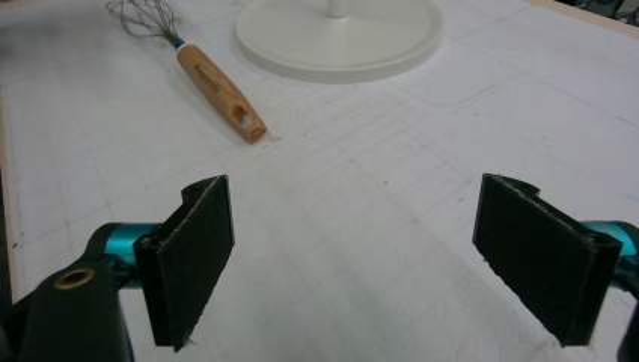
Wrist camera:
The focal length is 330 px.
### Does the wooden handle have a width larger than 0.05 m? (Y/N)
N

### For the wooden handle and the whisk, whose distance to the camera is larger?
the whisk

